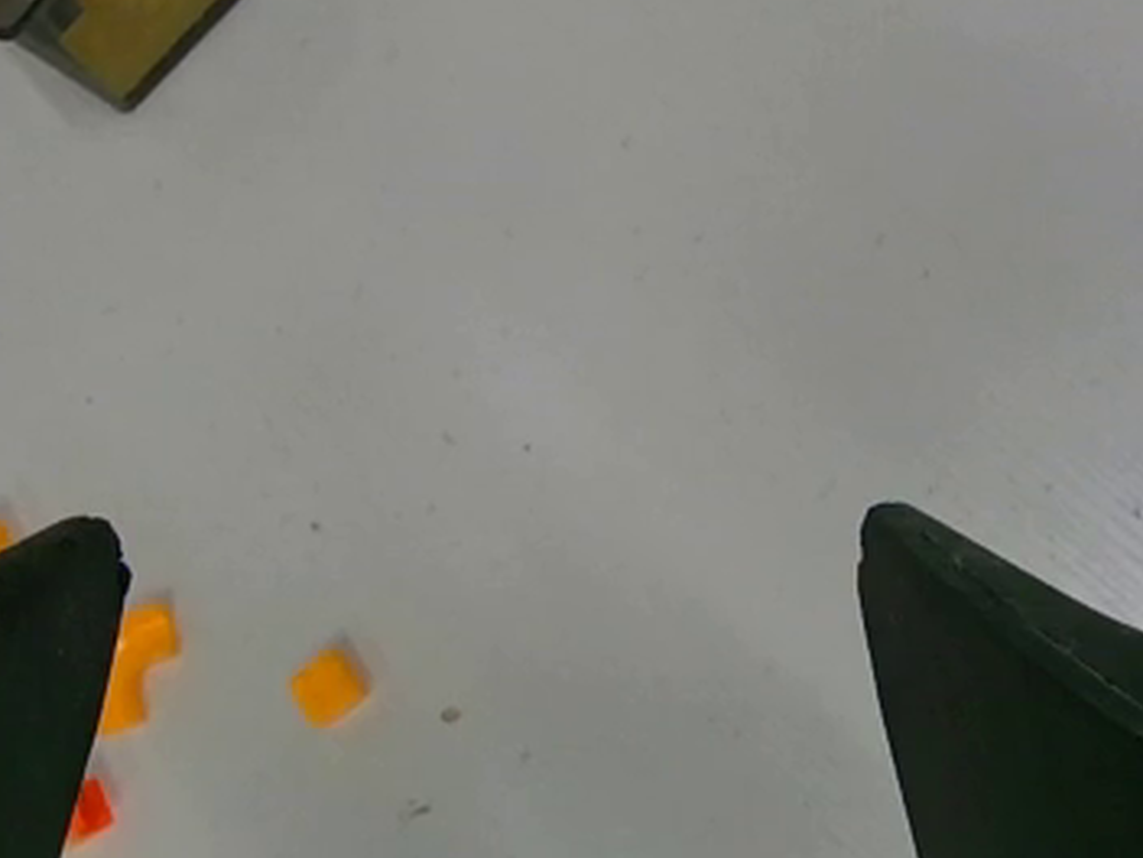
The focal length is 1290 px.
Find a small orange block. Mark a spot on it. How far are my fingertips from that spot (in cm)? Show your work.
Where the fingertips would meet: pixel (487, 540), depth ≈ 14.9 cm
Small orange block: pixel (326, 690), depth ≈ 36.6 cm
Forward = object depth - fingertip depth = 36.6 - 14.9 = 21.7 cm
Right of the fingertips ≈ -5.4 cm
Down from the fingertips ≈ 7.1 cm
Total distance = √(forward² + right² + down²) = √(21.7² + (-5.4)² + 7.1²) = 23.5 cm
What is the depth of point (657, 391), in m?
0.362
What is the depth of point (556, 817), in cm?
34.2
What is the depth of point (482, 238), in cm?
39.1
